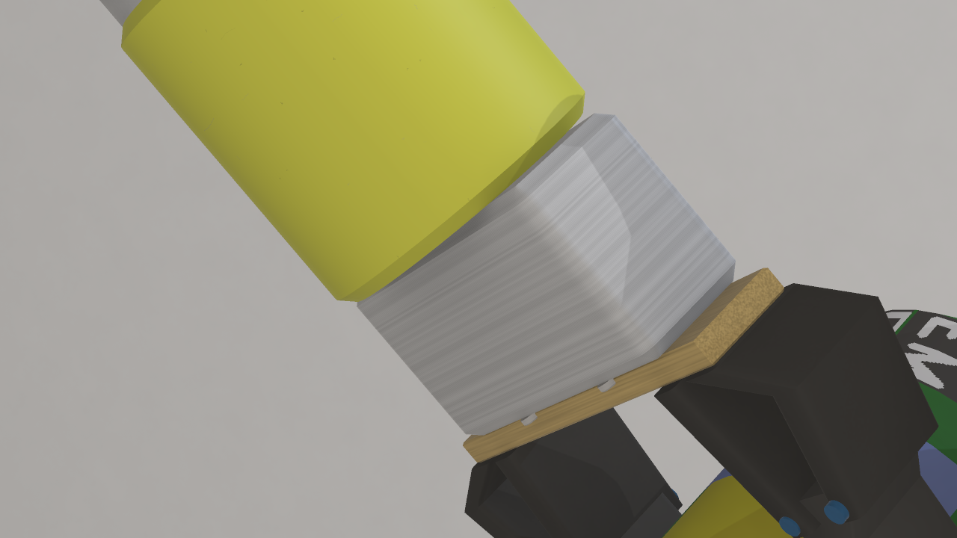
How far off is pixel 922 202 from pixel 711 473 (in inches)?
19.84

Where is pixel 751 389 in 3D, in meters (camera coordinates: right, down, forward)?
(0.049, 0.022, 0.395)

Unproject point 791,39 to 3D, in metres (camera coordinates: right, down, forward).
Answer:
(0.439, -0.322, 3.069)

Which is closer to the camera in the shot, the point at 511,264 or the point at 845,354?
the point at 845,354

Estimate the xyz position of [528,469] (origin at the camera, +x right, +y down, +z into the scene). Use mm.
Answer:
(11, 43, 474)

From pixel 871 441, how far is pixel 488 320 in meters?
0.084

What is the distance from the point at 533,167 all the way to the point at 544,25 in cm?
280.1

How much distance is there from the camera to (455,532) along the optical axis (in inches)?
131.76

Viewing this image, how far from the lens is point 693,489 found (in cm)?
320.2

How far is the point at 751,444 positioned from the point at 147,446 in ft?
10.411

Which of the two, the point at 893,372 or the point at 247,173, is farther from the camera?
the point at 247,173

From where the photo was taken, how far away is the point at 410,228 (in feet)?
1.365

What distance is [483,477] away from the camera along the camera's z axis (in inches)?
19.20

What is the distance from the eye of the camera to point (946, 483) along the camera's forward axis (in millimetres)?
440

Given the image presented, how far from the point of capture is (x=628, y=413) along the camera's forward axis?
322.4 cm

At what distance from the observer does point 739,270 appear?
313.7 cm

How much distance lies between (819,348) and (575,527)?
0.340 feet

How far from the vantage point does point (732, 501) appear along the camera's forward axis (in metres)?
0.444

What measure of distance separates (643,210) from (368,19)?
0.208 ft

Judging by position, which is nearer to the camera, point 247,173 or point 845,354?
point 845,354

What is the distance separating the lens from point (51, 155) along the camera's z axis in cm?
351.8
